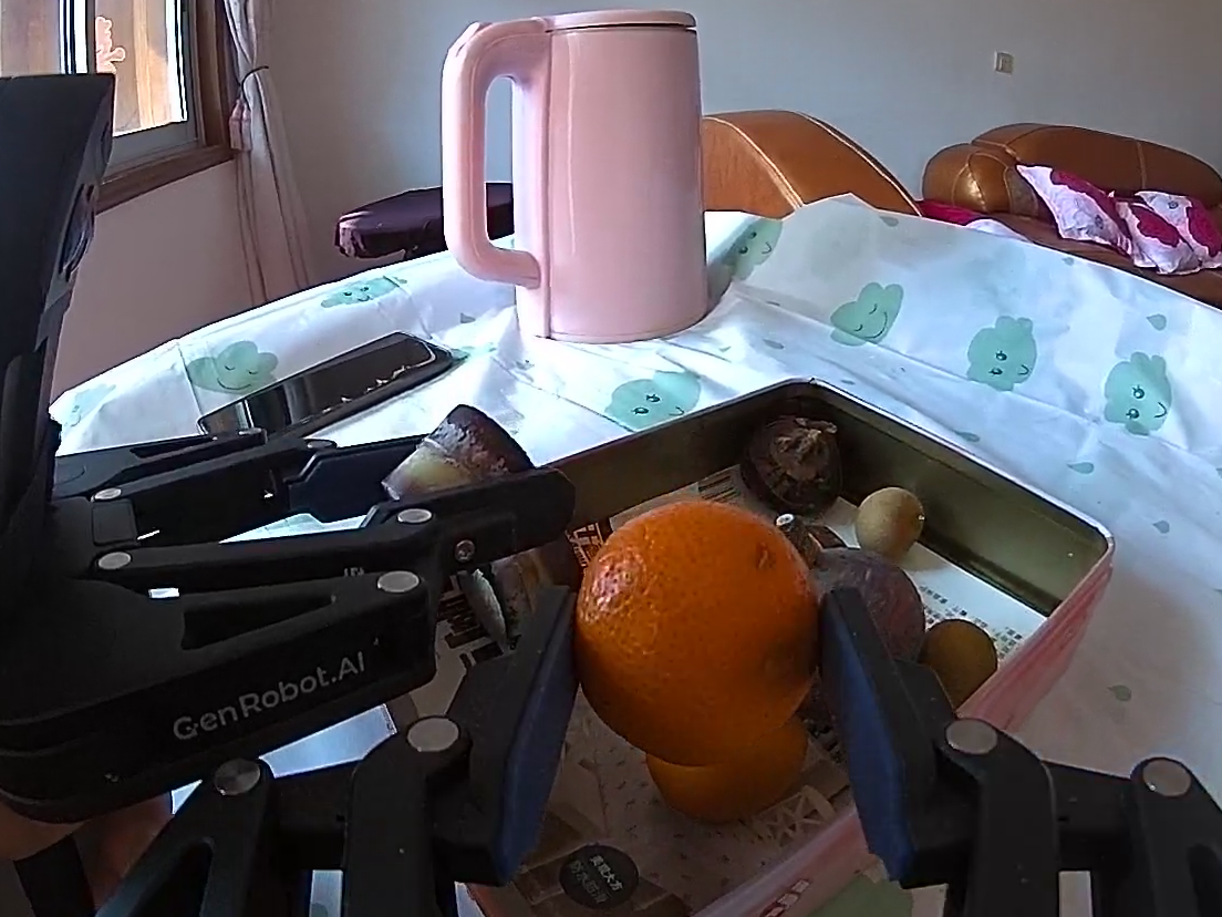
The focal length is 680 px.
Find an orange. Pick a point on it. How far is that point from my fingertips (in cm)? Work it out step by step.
Where the fingertips would meet: at (701, 617), depth ≈ 12.9 cm
Orange: at (696, 604), depth ≈ 10.4 cm
Forward = object depth - fingertip depth = 10.4 - 12.9 = -2.5 cm
Right of the fingertips ≈ -0.1 cm
Down from the fingertips ≈ -0.9 cm
Distance = sqrt(forward^2 + right^2 + down^2) = sqrt((-2.5)^2 + (-0.1)^2 + (-0.9)^2) = 2.7 cm
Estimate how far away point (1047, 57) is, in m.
2.43
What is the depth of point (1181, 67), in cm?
255.1
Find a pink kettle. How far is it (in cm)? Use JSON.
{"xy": [610, 198], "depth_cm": 40.4}
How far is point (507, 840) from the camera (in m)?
0.07
